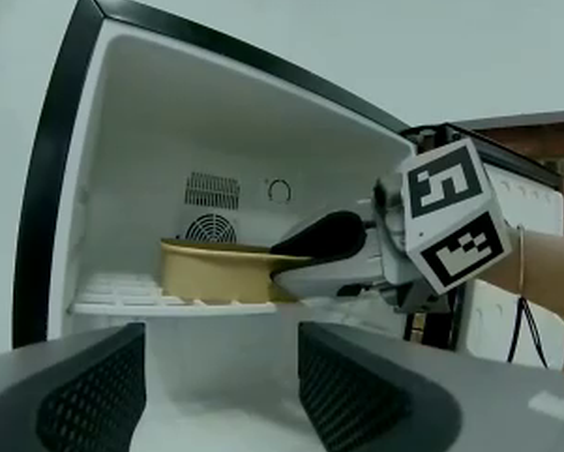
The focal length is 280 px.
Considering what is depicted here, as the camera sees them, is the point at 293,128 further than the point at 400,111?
No

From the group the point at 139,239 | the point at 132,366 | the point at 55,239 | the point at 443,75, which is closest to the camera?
the point at 132,366

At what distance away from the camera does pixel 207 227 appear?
392mm

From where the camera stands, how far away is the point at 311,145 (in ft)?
1.22

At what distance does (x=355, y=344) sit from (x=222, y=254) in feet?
0.61

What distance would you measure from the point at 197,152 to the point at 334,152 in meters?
0.20

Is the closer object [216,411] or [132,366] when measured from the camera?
[132,366]

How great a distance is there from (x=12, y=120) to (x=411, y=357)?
65.8cm

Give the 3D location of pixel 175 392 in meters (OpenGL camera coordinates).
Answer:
(-0.150, -0.257, -0.380)

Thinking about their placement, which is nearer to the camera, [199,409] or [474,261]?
[474,261]

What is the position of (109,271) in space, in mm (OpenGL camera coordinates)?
(-217, -63, -319)

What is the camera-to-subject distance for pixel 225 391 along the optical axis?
16.82 inches

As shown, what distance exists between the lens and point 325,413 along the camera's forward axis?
0.272 ft

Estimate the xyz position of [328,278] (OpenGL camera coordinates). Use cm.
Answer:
(4.1, -4.5, -24.8)

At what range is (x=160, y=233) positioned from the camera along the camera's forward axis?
0.36m

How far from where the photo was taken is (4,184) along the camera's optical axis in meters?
0.37

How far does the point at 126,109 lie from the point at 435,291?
329 mm

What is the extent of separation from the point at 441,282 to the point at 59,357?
0.23 metres

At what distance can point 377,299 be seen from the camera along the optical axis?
381 mm

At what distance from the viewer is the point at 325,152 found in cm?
39.8

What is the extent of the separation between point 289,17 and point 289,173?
90.9 centimetres

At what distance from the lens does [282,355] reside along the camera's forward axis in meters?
0.50

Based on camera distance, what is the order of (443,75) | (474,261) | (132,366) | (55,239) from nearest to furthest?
(132,366) < (55,239) < (474,261) < (443,75)
